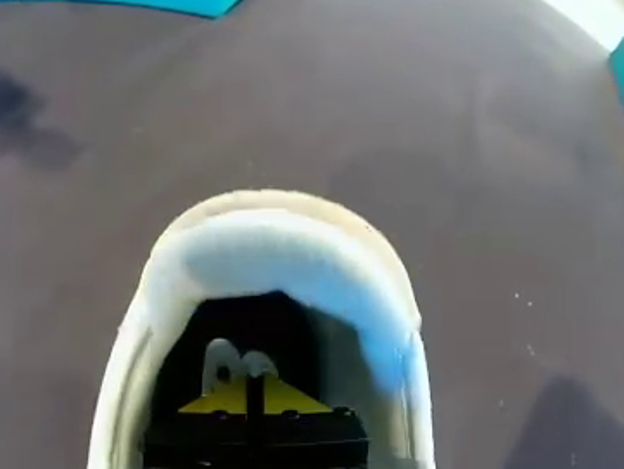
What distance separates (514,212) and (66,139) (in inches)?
11.03

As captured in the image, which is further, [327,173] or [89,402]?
[327,173]

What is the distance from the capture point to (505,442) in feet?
0.509

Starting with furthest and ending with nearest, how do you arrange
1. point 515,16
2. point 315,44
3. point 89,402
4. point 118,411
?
point 515,16, point 315,44, point 89,402, point 118,411

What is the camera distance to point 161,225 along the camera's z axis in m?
0.170

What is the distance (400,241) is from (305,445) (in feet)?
0.425

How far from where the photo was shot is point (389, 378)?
0.104 m

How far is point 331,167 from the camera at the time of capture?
195 millimetres

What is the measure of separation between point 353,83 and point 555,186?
16.2 cm

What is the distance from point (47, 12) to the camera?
0.734 ft

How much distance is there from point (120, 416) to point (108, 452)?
1.2 cm

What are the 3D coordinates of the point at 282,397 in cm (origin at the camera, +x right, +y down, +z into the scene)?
(-0.7, 4.6, 9.7)

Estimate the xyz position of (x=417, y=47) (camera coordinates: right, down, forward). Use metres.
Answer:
(0.085, -0.141, 0.246)

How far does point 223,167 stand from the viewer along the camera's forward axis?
0.186m

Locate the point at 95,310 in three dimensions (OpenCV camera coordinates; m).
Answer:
(-0.102, 0.037, 0.149)

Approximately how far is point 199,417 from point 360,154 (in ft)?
0.525

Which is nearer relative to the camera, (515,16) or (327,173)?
(327,173)

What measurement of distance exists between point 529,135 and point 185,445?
0.281m

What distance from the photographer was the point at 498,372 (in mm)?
168

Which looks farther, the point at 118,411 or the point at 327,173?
the point at 327,173

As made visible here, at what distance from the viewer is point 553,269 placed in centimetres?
19.6

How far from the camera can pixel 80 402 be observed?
13.3 centimetres

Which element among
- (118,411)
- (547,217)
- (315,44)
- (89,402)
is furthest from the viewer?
(315,44)
